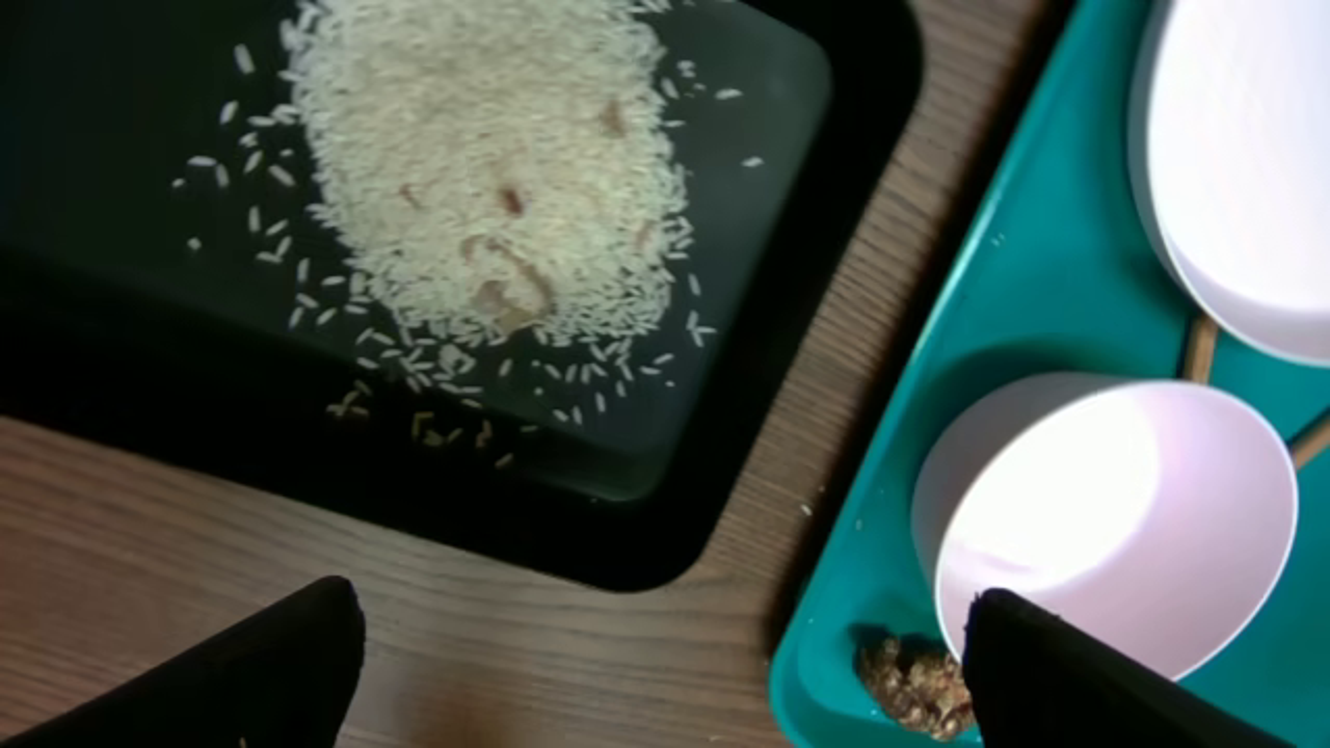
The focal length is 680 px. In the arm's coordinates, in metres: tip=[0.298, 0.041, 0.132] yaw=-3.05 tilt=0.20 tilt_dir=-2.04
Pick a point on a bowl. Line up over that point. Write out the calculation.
Bowl: pixel (1106, 489)
Going straight down, the gripper lands at: (621, 359)
Error right in the image ≈ 0.181 m
Error up in the image ≈ -0.051 m
Image right, in the arm's axes = (cos(yaw), sin(yaw)) = (cos(-3.05), sin(-3.05)) = (-0.996, -0.091)
Image up, in the arm's axes = (-sin(yaw), cos(yaw)) = (0.091, -0.996)
Move = error right · image right + error up · image up = 0.181 · (-0.996, -0.091) + (-0.051) · (0.091, -0.996) = (-0.185, 0.034) m
New position = tip + move = (0.298, 0.041) + (-0.185, 0.034) = (0.113, 0.075) m
Length of the move = √((-0.185)² + 0.034²) = 0.188 m
Already lined up (within 0.02 m)? 0.188 ≥ 0.02, so no
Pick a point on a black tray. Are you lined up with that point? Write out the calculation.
Black tray: pixel (158, 364)
Going straight down, the gripper lands at: (621, 359)
Error right in the image ≈ -0.145 m
Error up in the image ≈ 0.000 m
Image right, in the arm's axes = (cos(yaw), sin(yaw)) = (cos(-3.05), sin(-3.05)) = (-0.996, -0.091)
Image up, in the arm's axes = (-sin(yaw), cos(yaw)) = (0.091, -0.996)
Move = error right · image right + error up · image up = -0.145 · (-0.996, -0.091) + 0.000 · (0.091, -0.996) = (0.144, 0.013) m
New position = tip + move = (0.298, 0.041) + (0.144, 0.013) = (0.442, 0.054) m
Length of the move = √(0.144² + 0.013²) = 0.145 m
Lined up (within 0.02 m)? 0.145 ≥ 0.02, so no
